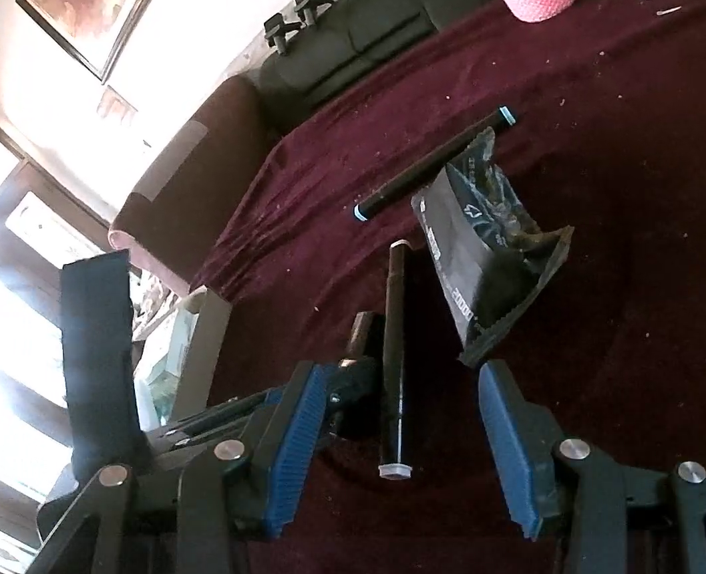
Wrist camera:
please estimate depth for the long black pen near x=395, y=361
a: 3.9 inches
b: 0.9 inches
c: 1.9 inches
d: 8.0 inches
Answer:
d: 8.0 inches
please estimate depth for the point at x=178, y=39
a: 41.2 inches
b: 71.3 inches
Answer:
b: 71.3 inches
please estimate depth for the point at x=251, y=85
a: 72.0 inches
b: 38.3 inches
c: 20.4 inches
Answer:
a: 72.0 inches
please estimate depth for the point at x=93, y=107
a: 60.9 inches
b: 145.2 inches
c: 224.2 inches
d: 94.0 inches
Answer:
d: 94.0 inches
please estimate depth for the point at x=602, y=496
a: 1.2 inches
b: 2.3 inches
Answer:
b: 2.3 inches
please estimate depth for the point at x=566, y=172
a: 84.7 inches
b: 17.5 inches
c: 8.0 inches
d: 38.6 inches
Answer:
c: 8.0 inches
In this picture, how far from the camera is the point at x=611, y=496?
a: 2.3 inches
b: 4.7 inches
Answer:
a: 2.3 inches
